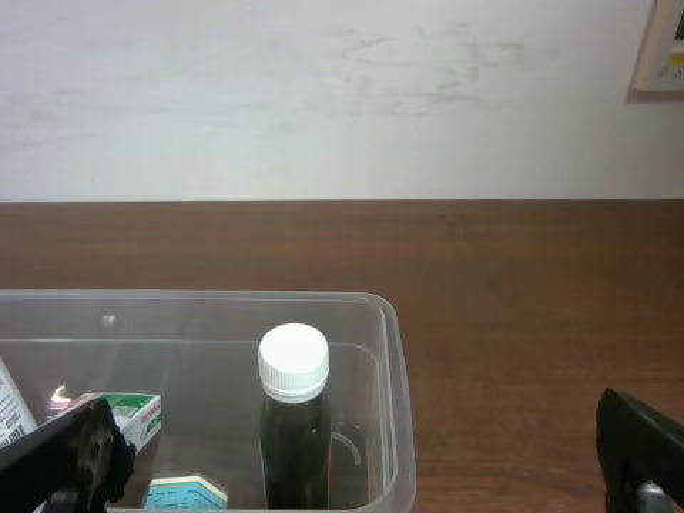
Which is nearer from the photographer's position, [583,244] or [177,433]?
[177,433]

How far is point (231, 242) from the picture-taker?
1.739ft

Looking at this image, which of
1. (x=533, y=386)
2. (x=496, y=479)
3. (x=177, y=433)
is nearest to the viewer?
(x=496, y=479)

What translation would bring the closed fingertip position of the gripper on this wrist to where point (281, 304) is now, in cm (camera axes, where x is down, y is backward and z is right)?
(-0.8, -16.5, -3.3)

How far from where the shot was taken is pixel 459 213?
1.923 feet

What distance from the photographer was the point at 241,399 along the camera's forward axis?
11.78 inches

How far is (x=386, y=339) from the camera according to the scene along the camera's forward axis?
233mm

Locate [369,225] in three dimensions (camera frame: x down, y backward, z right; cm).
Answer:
(-3.7, -56.0, 3.3)

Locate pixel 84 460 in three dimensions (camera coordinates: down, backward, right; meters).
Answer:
(0.034, -0.077, -0.043)

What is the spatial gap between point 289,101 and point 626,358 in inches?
17.77

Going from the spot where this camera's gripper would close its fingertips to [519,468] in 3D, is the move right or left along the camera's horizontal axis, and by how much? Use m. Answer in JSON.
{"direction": "right", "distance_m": 0.107}

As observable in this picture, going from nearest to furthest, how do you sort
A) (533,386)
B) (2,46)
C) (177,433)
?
(177,433) → (533,386) → (2,46)

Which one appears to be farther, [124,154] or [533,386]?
[124,154]

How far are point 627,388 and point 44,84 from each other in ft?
2.292

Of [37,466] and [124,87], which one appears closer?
[37,466]

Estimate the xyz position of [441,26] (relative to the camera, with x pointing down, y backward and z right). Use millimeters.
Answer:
(-262, -524, 113)

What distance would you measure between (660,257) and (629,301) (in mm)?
107

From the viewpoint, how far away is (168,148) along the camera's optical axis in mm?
608

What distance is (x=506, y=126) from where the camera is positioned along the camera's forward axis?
574 mm

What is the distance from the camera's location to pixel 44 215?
23.61 inches

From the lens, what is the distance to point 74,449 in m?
0.074

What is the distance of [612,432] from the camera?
0.270 feet

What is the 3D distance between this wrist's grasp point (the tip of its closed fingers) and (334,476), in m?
0.202

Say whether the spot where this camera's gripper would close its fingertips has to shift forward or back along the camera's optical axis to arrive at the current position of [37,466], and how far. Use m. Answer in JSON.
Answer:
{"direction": "back", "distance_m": 0.028}

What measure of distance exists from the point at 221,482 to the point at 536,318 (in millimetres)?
281

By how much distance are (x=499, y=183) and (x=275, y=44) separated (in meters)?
0.331

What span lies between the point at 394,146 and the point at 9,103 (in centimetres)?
49.8
